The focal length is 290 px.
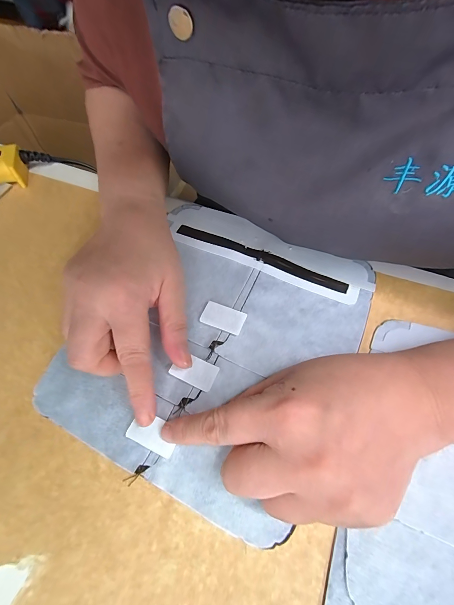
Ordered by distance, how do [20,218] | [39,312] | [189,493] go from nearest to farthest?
1. [189,493]
2. [39,312]
3. [20,218]

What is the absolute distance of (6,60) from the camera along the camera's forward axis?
94.9cm

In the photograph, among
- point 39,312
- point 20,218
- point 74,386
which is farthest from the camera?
point 20,218

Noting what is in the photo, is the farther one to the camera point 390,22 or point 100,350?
point 100,350

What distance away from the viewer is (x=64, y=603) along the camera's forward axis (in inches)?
6.11

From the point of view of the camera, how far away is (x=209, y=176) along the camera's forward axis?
0.23m

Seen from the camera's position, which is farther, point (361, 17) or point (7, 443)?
point (7, 443)

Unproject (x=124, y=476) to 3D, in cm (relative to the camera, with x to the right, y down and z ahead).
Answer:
(-6.5, 11.0, 18.3)

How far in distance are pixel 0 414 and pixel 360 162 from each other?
0.944 ft

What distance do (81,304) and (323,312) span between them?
173mm

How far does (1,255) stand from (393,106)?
1.062 feet

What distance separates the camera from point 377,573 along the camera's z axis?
0.495ft

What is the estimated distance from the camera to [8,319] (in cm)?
24.0

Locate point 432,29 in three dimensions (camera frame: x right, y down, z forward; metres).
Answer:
(0.079, -0.105, 0.111)

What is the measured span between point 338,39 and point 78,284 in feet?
0.61

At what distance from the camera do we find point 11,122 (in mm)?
1031

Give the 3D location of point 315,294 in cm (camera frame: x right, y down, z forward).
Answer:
(7.2, -0.7, 23.4)

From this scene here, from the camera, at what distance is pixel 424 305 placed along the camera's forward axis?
226 millimetres

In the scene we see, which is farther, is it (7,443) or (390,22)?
(7,443)

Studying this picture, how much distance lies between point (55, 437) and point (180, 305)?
0.400ft

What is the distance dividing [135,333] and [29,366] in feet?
0.34

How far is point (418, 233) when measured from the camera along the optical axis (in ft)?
0.59

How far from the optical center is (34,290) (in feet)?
0.82
